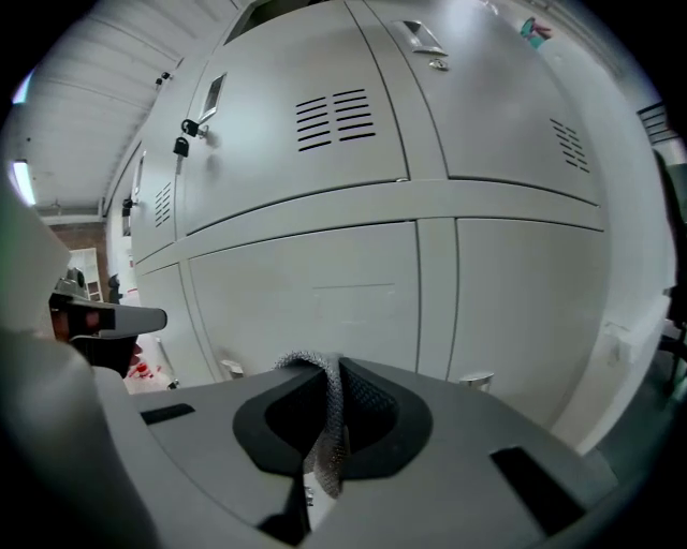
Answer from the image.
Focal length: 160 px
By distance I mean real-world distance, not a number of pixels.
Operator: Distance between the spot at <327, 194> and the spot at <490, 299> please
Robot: I'd say 16.1 centimetres.
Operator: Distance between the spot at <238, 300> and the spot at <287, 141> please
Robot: I'd say 16.5 centimetres.
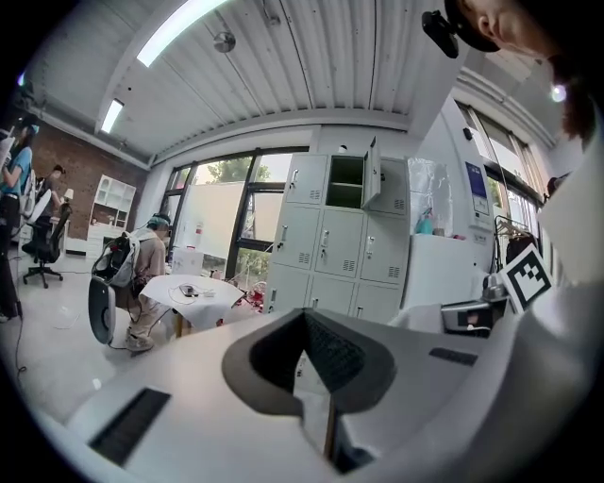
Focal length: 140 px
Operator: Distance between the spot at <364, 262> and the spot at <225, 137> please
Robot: I'd say 273.9 centimetres.
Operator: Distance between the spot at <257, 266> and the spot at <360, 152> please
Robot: I'd say 190.8 centimetres.
